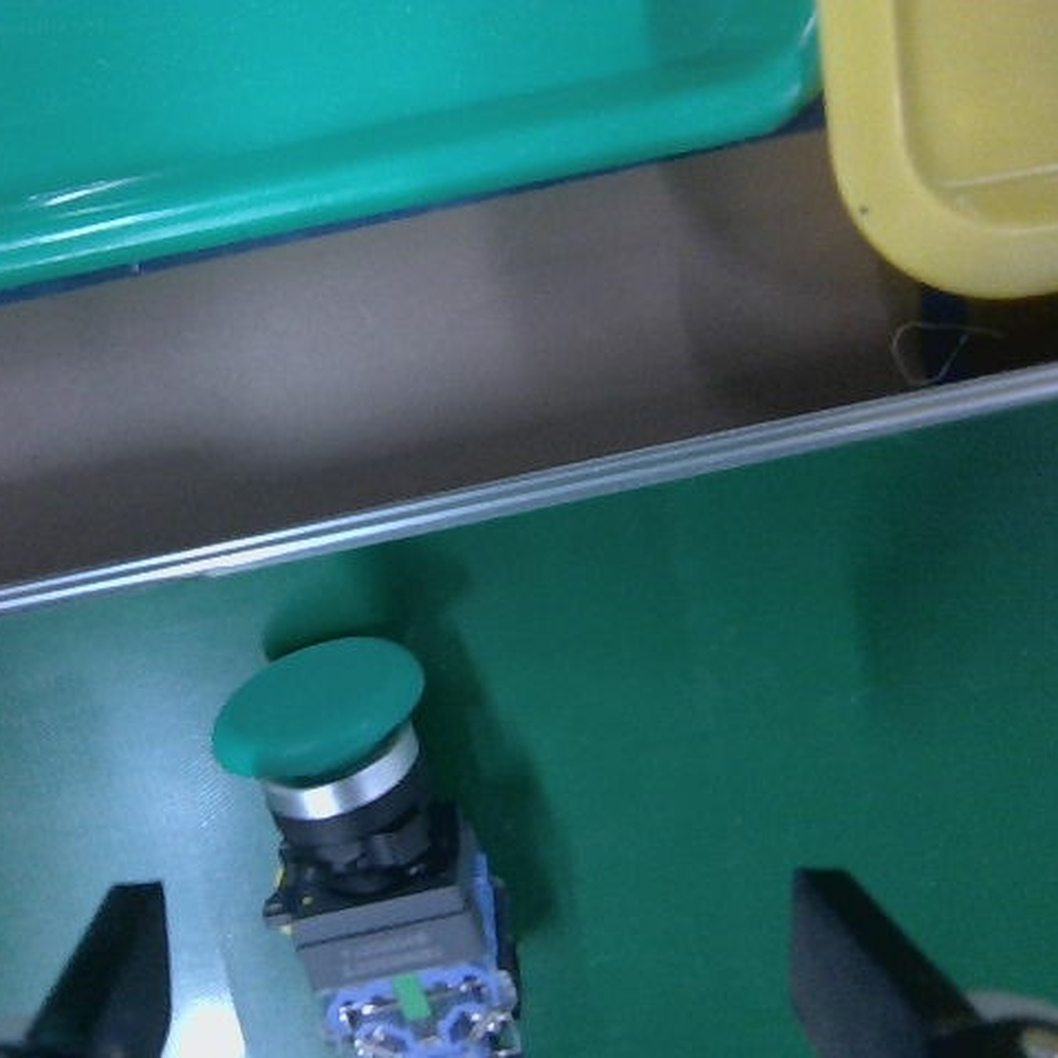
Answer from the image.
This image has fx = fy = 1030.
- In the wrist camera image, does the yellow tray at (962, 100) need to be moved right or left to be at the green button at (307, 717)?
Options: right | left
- left
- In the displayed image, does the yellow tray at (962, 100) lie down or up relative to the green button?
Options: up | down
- up
